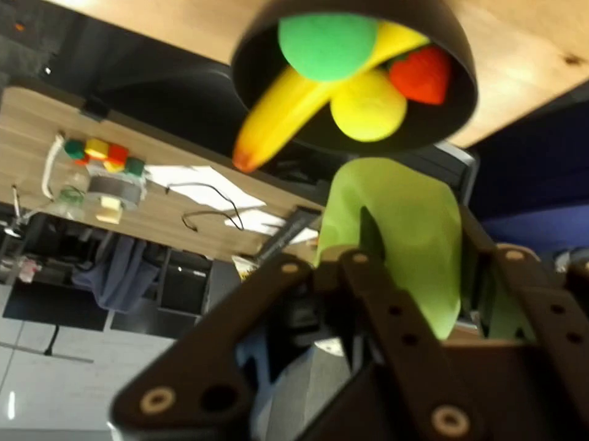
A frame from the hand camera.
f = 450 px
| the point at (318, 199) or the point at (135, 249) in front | the point at (318, 199) |
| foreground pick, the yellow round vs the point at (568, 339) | the point at (568, 339) |
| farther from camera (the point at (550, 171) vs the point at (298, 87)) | the point at (550, 171) |
